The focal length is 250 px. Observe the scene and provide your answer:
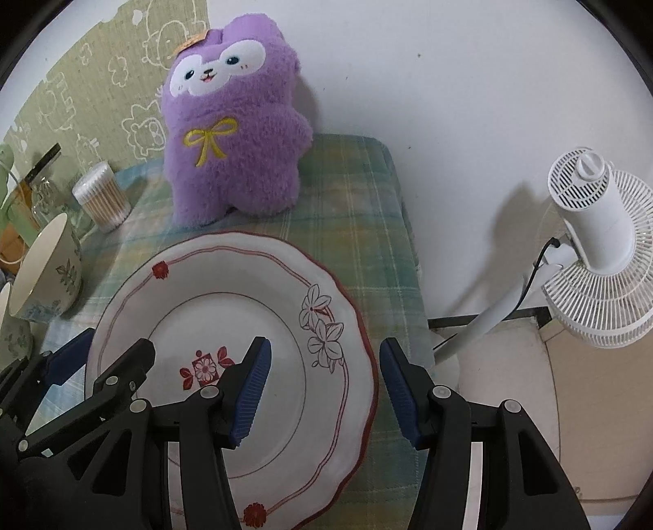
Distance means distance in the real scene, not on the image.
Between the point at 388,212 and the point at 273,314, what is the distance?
121 millimetres

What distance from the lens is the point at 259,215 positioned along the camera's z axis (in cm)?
19.3

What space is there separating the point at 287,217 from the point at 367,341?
0.127m

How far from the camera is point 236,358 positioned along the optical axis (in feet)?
0.428

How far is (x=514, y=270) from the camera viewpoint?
21.18 inches

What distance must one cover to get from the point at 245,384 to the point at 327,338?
45 millimetres

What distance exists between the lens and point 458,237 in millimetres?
439

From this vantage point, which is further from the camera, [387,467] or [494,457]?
[387,467]

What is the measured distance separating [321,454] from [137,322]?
0.452ft

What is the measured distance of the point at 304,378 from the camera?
12.2 centimetres

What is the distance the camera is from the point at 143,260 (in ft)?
0.608

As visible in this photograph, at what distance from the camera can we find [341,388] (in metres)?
0.100

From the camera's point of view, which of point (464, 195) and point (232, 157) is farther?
point (464, 195)

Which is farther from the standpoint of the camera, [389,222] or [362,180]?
[362,180]

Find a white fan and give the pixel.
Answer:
(591, 253)

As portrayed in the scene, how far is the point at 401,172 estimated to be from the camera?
327 millimetres

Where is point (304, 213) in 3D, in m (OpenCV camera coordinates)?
(-0.016, -0.053, 0.197)

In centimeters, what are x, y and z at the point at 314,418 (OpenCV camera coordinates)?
(-0.5, 6.5, 10.5)
